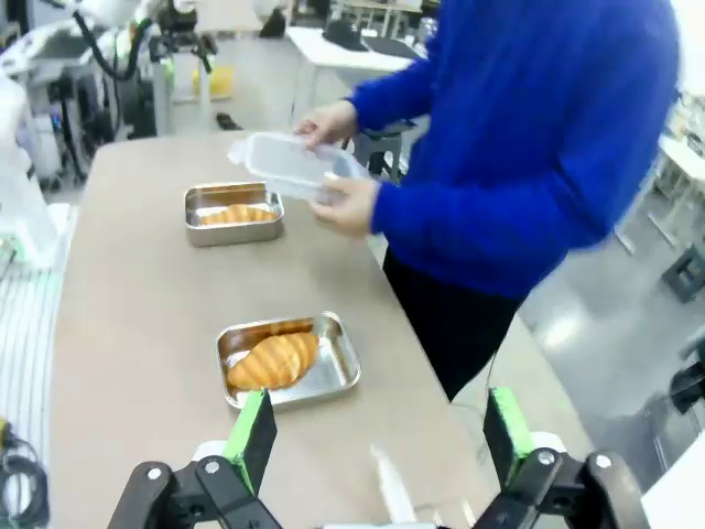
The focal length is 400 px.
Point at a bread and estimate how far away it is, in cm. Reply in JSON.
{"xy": [278, 363], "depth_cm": 53.3}
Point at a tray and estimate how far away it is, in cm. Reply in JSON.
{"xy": [209, 198], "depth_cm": 76.0}
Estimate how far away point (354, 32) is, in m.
1.620
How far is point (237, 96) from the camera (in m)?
2.937
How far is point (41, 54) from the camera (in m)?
1.428
